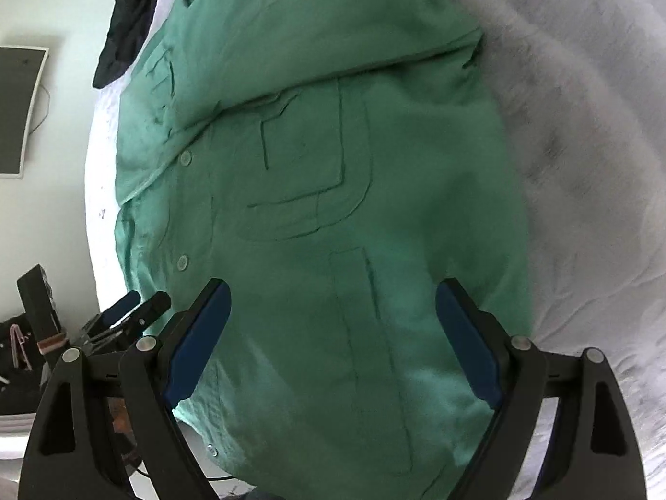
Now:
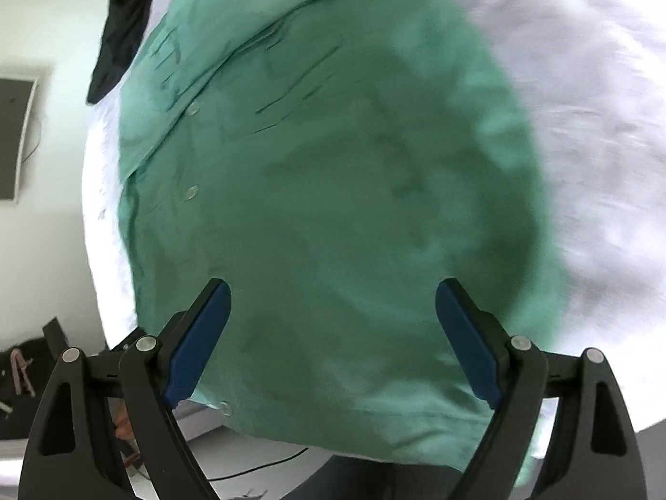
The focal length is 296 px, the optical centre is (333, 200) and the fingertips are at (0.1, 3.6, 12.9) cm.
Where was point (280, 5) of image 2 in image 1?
[281, 68]
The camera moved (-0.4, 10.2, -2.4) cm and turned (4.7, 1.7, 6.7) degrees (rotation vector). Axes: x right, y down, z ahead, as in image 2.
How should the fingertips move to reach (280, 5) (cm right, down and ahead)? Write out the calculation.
Same point in image 1: (281, 68)
Lens distortion: too large to triangulate
Estimated depth: about 21.7 cm
Right of the camera: about -4.7 cm
Down from the camera: about -17.3 cm
From the fingertips = (right, down, depth) - fingertips = (-4.7, -17.3, 21.7) - (0.1, 3.6, 12.9) = (-4.8, -20.9, 8.8) cm
Between the fingers? no
